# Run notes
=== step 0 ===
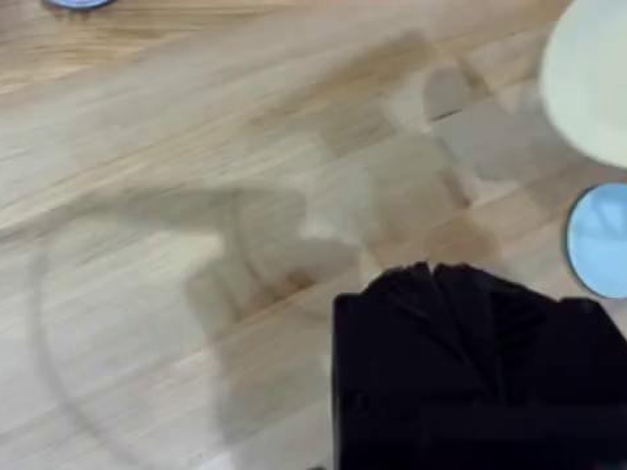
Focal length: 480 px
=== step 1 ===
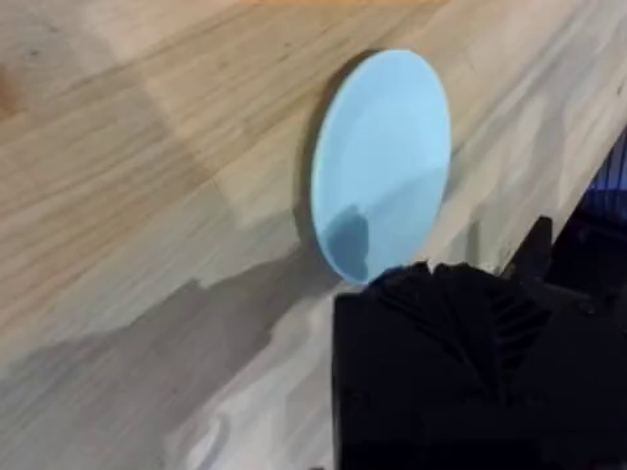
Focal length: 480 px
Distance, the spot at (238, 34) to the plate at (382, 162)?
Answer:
9.8 cm
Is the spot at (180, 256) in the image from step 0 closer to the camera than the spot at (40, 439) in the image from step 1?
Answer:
no
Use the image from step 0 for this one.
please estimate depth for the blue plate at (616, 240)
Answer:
46.9 cm
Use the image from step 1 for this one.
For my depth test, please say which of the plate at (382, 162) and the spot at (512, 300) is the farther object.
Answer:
the plate at (382, 162)
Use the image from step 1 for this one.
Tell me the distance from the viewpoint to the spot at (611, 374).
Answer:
13.2 cm
